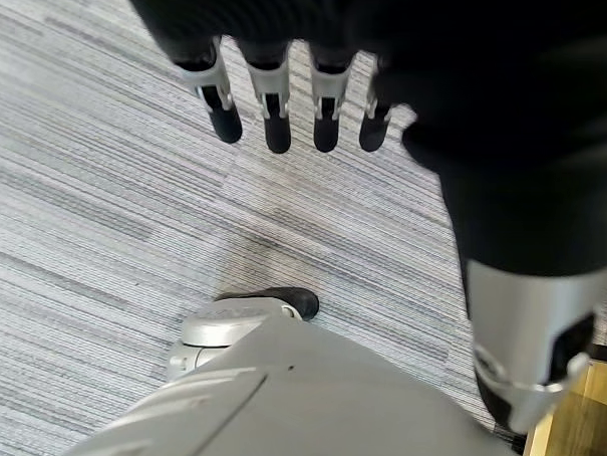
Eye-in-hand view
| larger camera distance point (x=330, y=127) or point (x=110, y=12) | Point (x=110, y=12) |
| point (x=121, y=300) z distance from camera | 55.0 cm |
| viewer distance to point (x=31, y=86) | 58.0 cm |
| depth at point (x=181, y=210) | 59.4 cm |
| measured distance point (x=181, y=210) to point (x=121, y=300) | 18.8 cm |
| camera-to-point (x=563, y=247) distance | 5.3 cm |
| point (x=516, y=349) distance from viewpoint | 6.6 cm |
